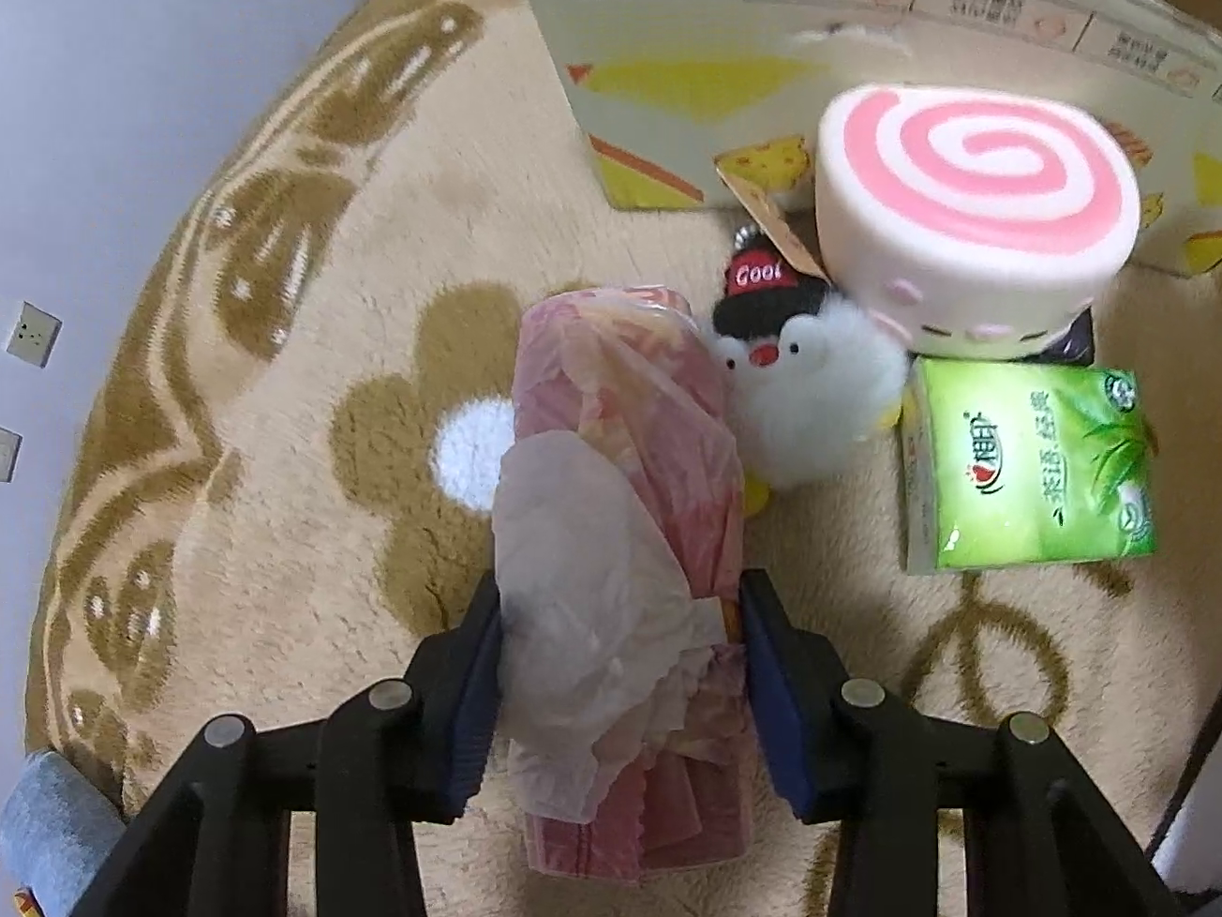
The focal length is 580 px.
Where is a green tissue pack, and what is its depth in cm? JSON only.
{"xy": [1028, 472], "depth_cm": 11.5}
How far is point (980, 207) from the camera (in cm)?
9.3
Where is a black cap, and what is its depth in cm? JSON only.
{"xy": [771, 310], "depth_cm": 13.8}
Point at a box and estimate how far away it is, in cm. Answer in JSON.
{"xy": [822, 50], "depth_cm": 10.1}
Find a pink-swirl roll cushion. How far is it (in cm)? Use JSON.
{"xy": [972, 209], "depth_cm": 9.3}
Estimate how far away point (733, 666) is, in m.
0.100
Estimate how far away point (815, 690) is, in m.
0.078
